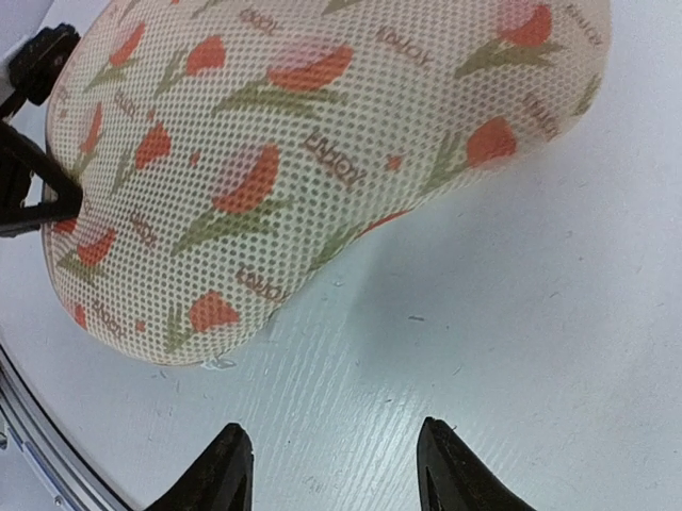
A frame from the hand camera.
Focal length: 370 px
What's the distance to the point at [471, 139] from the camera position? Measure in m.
0.114 meters
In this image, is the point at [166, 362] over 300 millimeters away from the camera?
no
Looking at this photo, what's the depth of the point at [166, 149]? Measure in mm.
136 millimeters
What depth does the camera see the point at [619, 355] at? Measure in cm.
13.3 centimeters
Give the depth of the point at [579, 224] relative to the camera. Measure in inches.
5.7 inches
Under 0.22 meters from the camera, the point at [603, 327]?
yes
